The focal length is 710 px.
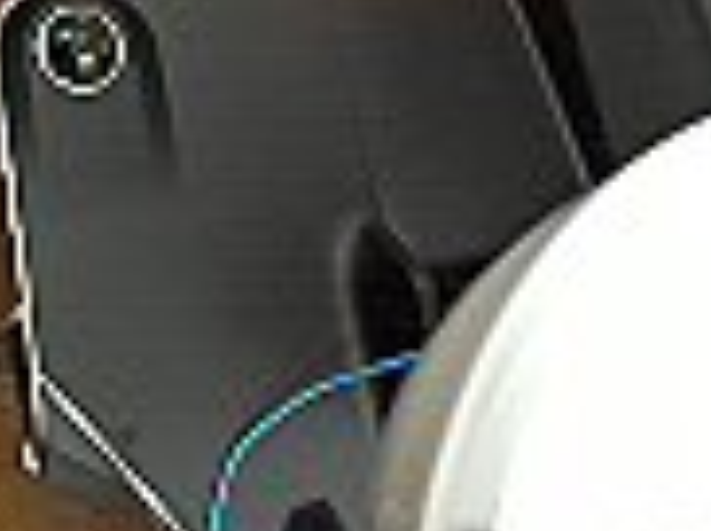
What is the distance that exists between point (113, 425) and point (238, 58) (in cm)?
24.5

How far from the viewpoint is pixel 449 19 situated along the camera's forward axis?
56.8cm

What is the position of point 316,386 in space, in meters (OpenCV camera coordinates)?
(-0.025, 0.073, 0.433)

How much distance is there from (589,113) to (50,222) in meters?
0.398

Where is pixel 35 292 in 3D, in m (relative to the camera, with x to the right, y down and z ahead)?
(-0.186, 0.017, 0.392)

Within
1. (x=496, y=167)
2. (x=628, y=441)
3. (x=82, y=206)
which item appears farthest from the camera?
(x=496, y=167)

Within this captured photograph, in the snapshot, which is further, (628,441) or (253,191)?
(253,191)

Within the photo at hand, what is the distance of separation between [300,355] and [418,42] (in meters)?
0.269

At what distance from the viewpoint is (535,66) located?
0.583 m

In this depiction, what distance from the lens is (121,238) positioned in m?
0.414

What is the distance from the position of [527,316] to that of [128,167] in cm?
33.8

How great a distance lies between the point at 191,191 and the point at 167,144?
0.111 feet

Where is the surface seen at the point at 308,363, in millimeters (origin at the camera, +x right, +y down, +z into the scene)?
(-29, 59, 434)

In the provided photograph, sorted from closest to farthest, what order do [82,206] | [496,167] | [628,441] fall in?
1. [628,441]
2. [82,206]
3. [496,167]

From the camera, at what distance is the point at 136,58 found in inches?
16.99

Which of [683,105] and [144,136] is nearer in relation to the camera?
[144,136]

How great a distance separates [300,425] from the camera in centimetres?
42.4

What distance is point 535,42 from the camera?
585 millimetres

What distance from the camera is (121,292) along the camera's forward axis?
0.408m

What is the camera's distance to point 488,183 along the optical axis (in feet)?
1.789

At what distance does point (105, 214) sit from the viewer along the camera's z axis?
1.354 ft

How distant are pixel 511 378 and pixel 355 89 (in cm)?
41.3

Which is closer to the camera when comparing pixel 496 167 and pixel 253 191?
pixel 253 191
